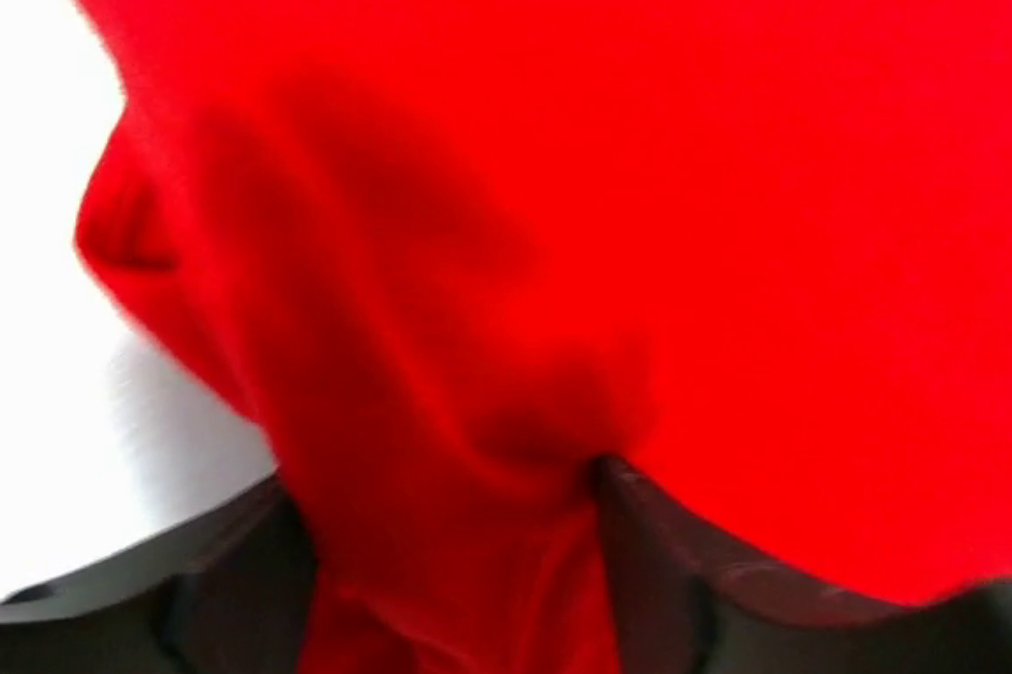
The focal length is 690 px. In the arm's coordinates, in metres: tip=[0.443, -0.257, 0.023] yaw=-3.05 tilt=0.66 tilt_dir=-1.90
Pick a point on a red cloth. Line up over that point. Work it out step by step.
Red cloth: pixel (484, 227)
Going straight down, the gripper lands at: (459, 471)
Gap right in the image ~ 0.003 m
Gap up in the image ~ 0.052 m
Image right, in the arm's axes = (cos(yaw), sin(yaw)) = (cos(-3.05), sin(-3.05)) = (-0.996, -0.091)
Image up, in the arm's axes = (-sin(yaw), cos(yaw)) = (0.091, -0.996)
Move = gap right * image right + gap up * image up = 0.003 * (-0.996, -0.091) + 0.052 * (0.091, -0.996) = (0.002, -0.052) m
New position = tip + move = (0.443, -0.257) + (0.002, -0.052) = (0.445, -0.309) m
Distance to move = sqrt(0.002**2 + (-0.052)**2) = 0.052 m
Lined up to begin with (within 0.02 m)? 0.052 >= 0.02, so no
